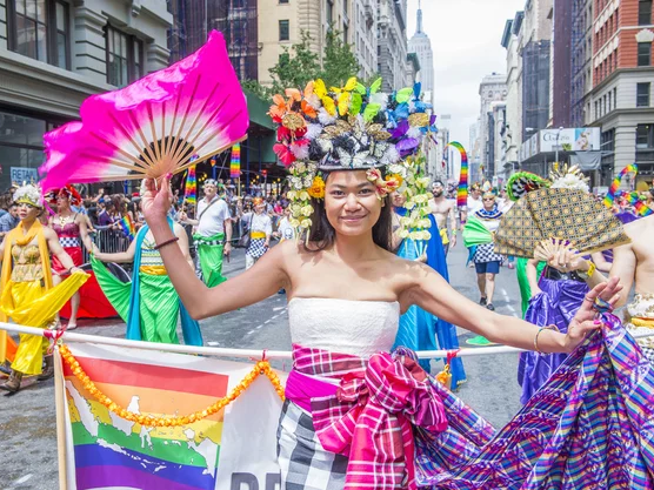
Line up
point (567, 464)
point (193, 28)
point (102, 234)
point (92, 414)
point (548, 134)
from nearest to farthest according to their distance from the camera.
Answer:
point (567, 464) → point (92, 414) → point (102, 234) → point (193, 28) → point (548, 134)

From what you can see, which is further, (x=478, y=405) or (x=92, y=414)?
(x=478, y=405)

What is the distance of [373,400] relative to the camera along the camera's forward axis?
230 cm

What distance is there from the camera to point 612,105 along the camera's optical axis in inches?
2079

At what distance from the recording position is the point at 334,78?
32342 millimetres

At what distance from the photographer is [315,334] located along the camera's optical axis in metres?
2.48

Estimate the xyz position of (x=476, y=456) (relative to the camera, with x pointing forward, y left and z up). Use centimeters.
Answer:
(246, -55, -78)

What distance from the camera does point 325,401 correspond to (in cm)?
240

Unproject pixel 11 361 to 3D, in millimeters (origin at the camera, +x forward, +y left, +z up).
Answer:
(6819, 3186, -1175)

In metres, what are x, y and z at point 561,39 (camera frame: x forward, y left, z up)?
(75.17, -26.32, 23.09)

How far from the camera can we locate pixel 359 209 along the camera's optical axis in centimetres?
258

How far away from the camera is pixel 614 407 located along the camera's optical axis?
2.35m

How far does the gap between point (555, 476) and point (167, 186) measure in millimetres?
1856

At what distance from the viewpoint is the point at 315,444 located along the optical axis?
2.41 metres

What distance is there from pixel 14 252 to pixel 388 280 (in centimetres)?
565

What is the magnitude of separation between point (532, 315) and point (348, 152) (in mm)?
3163

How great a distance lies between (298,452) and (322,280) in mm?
644

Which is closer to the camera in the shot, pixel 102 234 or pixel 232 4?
pixel 102 234

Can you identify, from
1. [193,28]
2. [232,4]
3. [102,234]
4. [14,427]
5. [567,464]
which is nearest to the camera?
[567,464]

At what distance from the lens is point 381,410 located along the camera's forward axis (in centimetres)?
230

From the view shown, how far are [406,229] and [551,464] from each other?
1.09 m

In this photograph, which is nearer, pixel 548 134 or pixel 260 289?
pixel 260 289

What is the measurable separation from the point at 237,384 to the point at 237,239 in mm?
19567
